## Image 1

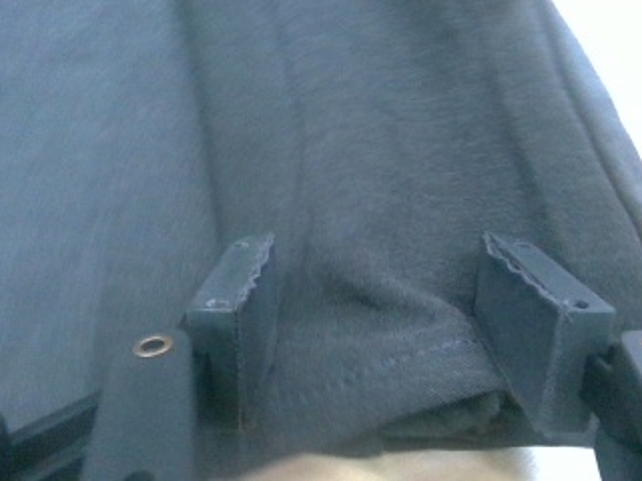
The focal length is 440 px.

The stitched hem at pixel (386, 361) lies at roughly 9.2 cm from the camera.
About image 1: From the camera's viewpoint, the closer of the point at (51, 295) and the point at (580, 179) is the point at (580, 179).
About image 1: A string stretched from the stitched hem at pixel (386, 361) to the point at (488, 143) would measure 7.1 cm.
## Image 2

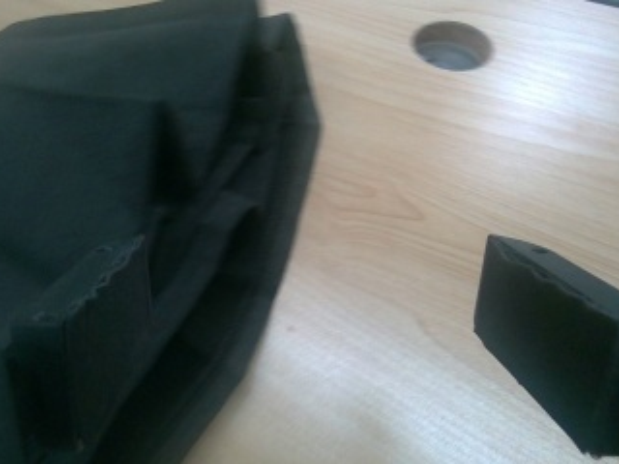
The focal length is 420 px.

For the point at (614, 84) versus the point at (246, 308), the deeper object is the point at (614, 84).
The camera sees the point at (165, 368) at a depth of 16.4 cm.
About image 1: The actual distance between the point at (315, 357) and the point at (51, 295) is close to 8.5 cm.
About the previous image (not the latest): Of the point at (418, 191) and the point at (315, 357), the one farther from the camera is the point at (418, 191).
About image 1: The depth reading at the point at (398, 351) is 9.3 cm.
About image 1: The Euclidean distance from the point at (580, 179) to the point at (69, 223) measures 15.0 cm.
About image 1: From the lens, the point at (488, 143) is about 12.3 cm away.
